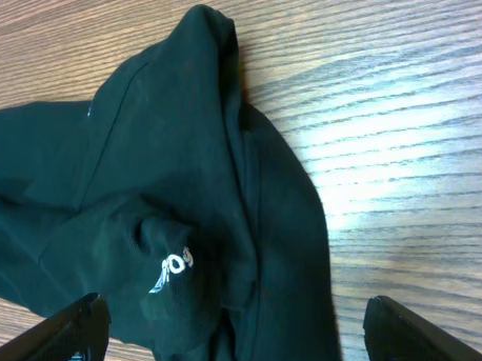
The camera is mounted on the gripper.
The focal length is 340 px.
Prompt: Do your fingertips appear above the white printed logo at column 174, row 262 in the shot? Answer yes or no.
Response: No.

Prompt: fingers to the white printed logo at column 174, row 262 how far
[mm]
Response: 81 mm.

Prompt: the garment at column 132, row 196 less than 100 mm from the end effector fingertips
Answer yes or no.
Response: No.

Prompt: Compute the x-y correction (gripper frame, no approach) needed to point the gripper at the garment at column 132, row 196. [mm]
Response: 69 mm left; 28 mm down.

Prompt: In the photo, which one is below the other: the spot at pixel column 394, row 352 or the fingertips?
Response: The spot at pixel column 394, row 352.

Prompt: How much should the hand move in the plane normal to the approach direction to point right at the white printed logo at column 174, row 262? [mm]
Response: 31 mm left; 33 mm down.

